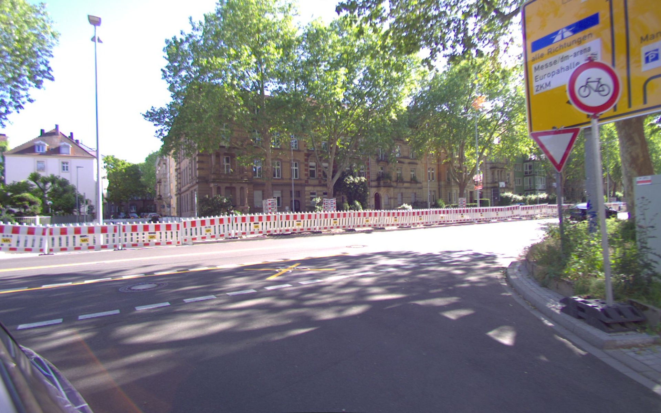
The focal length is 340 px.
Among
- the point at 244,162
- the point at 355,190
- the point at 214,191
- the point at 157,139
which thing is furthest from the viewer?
the point at 355,190

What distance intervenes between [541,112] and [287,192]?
36.8 m

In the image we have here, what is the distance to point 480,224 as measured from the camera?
24.9 m

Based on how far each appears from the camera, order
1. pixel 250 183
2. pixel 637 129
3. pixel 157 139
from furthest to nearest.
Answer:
pixel 250 183 > pixel 157 139 > pixel 637 129

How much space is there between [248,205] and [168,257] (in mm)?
28748

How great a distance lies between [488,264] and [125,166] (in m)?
75.5

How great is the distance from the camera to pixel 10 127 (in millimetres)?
22508

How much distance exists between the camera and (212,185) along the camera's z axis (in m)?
35.7

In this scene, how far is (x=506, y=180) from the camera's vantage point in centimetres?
6843

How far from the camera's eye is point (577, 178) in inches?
2777

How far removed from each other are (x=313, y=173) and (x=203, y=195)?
15.3 meters

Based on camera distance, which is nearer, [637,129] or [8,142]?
[637,129]

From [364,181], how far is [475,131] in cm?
1515

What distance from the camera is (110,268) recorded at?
29.4 ft

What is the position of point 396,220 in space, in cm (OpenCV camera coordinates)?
(425, 91, 2064)

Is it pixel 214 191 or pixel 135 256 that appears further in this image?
pixel 214 191

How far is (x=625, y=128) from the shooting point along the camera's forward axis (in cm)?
917

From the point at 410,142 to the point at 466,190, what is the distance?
16.6 meters

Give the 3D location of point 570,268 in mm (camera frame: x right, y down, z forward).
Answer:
(3748, 934, 5239)

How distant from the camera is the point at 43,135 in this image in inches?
2452

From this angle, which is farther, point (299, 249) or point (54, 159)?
point (54, 159)

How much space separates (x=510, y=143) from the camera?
142 ft

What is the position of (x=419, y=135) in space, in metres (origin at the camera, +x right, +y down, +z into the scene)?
(13.00, -9.43, 47.71)
